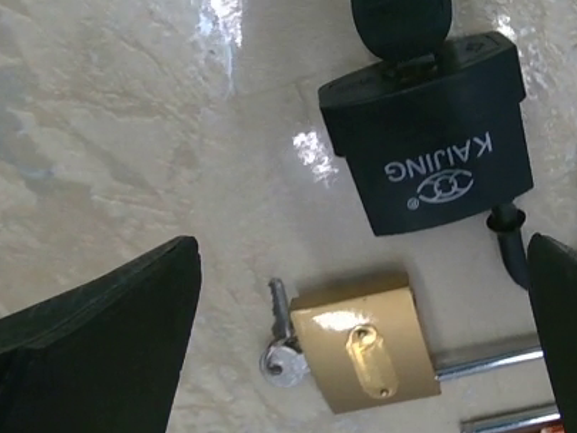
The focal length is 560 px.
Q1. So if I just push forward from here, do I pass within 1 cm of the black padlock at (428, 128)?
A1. Nope

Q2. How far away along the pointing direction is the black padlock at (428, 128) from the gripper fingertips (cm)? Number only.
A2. 2.8

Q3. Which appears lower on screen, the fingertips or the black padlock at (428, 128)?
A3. The fingertips

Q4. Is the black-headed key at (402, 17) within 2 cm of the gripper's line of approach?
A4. Nope

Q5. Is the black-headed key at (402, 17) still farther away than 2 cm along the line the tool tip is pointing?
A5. Yep

